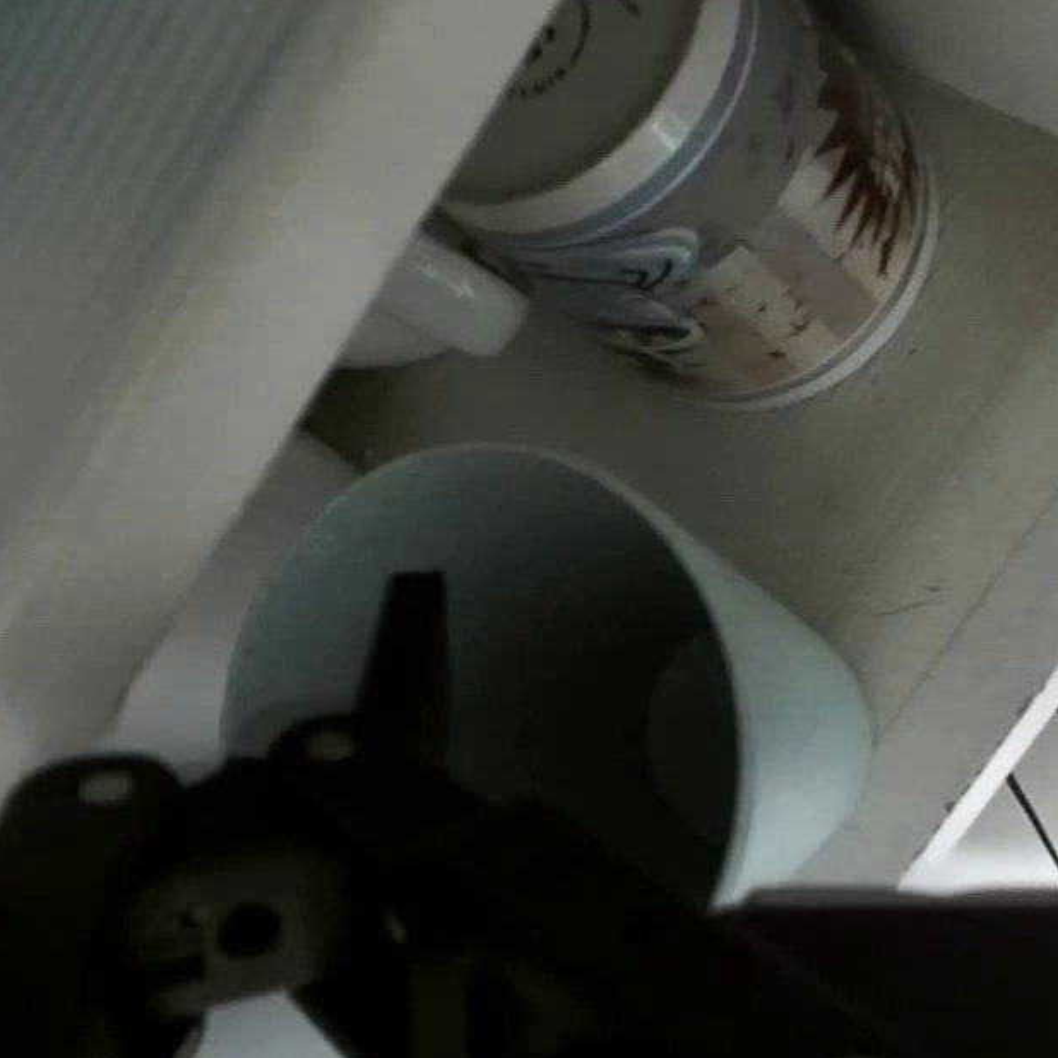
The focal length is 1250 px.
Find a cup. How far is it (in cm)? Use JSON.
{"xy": [690, 182], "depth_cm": 21.5}
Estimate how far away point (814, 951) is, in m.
0.089
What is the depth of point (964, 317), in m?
0.283
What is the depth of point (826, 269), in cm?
25.4
